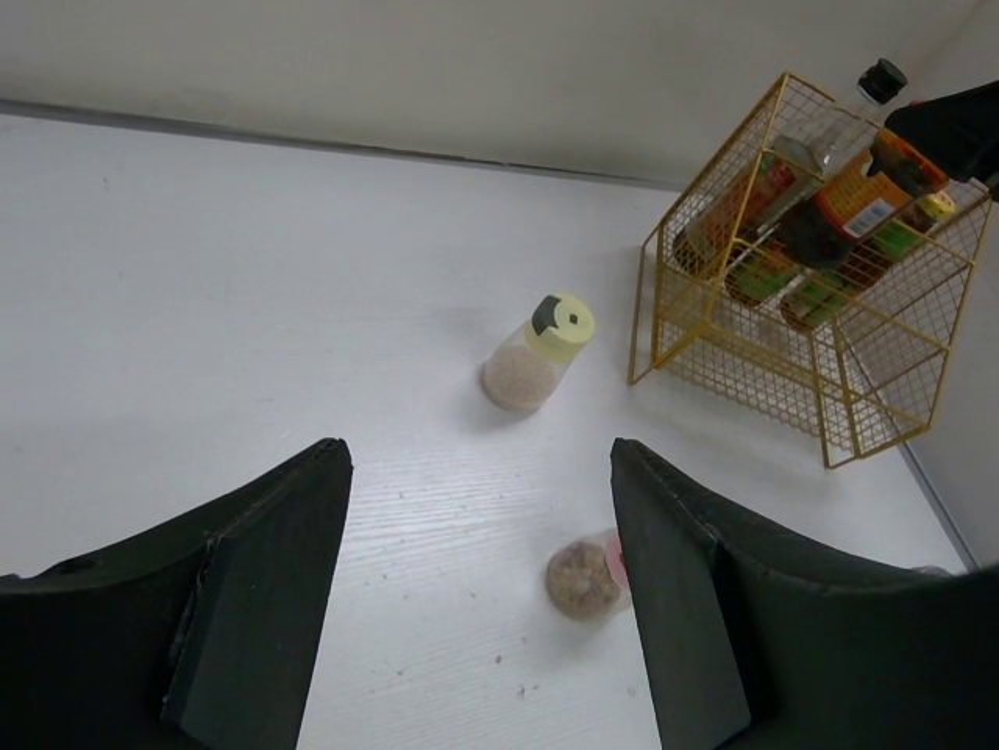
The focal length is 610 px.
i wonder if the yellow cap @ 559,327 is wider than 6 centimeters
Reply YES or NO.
NO
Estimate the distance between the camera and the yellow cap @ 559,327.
roughly 45.8 centimeters
